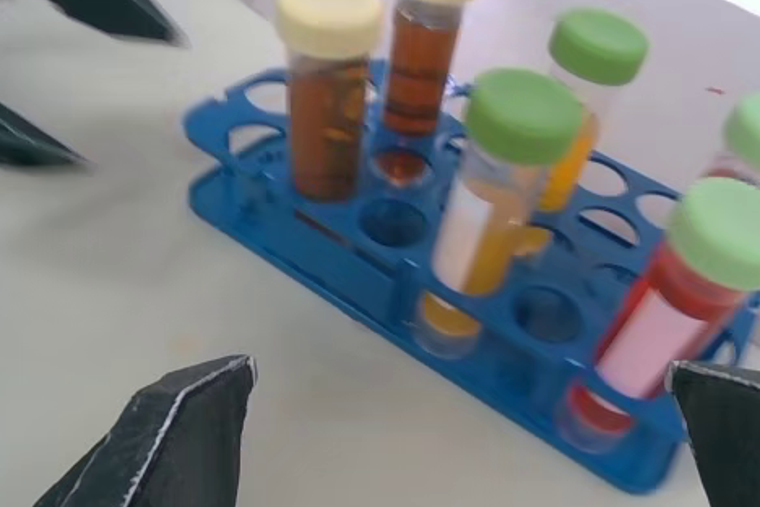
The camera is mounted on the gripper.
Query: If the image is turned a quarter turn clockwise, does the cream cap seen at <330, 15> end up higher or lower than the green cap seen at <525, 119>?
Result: Higher.
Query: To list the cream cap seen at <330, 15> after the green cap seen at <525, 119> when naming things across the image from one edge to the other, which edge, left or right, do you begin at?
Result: Right.
